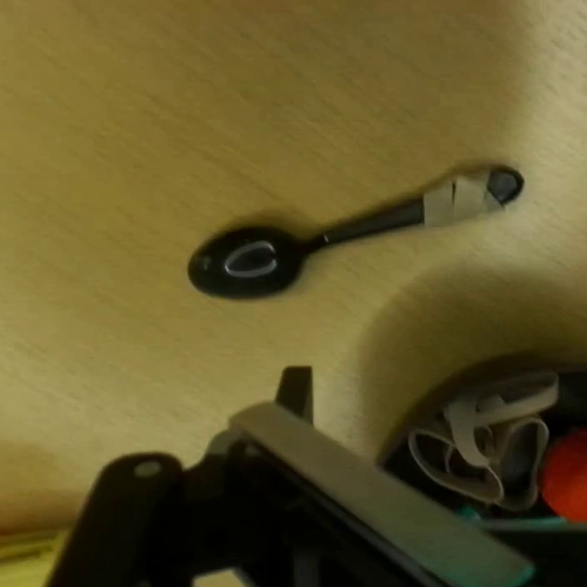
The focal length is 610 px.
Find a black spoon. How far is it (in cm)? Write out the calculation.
Pixel: (247, 263)
Edge pixels: (190, 277), (515, 197)
Size in pixels = √((515 - 190)² + (277 - 197)²) = 335 px
True size ≈ 14.6 cm
Depth = focal length · true size / size in pixels = 610 · 14.6 / 335 = 26.6 cm
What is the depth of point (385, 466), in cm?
30.7
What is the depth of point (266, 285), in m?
0.271
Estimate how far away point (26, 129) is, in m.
0.261
